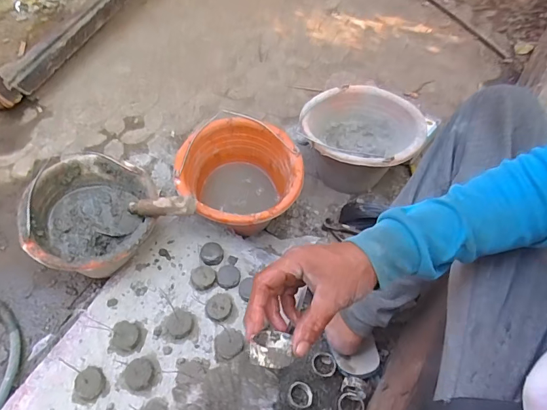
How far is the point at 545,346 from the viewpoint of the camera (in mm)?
415

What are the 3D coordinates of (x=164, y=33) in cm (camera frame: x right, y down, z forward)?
(-37.3, -58.2, 132.2)

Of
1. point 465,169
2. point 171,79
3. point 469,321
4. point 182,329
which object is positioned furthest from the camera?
point 171,79

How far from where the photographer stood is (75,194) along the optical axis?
0.784 m

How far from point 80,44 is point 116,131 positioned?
1.071 ft

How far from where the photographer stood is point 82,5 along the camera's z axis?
56.25 inches

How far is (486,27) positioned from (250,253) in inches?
45.67

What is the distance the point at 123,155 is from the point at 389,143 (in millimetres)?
659

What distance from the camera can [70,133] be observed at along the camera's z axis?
39.63 inches

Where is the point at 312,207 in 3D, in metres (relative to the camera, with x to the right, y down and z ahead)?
(0.089, 0.007, 0.934)

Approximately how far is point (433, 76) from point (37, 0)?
4.421 ft

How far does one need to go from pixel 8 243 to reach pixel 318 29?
115.3cm

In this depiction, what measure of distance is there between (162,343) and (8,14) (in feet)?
4.207

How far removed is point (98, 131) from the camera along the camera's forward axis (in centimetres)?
102.2

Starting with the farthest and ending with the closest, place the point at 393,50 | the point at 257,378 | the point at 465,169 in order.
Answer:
1. the point at 393,50
2. the point at 465,169
3. the point at 257,378

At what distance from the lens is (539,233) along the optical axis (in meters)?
0.410

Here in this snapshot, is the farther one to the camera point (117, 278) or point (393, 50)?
point (393, 50)

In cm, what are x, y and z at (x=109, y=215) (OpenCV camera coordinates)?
(-33.0, 2.0, 77.0)

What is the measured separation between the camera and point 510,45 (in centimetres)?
130.9

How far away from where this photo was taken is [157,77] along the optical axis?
1.199 meters

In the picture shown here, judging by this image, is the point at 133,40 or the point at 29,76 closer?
the point at 29,76

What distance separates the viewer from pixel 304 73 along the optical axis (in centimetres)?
126.2

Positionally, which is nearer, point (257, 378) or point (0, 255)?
point (257, 378)
